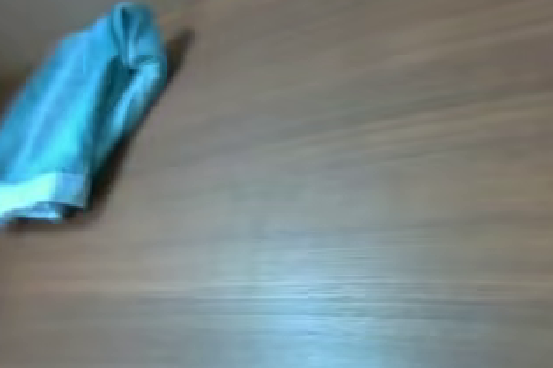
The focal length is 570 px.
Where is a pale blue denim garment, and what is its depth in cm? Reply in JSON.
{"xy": [88, 94], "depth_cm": 63.0}
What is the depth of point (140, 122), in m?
0.65
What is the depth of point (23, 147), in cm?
67.1
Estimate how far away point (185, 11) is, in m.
0.70
